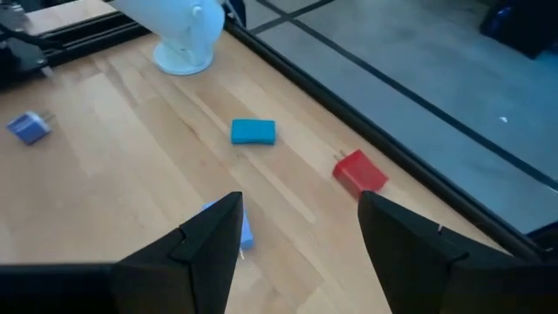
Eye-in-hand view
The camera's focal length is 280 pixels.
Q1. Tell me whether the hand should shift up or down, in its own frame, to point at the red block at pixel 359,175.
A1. Down.

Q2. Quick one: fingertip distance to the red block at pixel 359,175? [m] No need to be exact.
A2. Approximately 0.27 m.

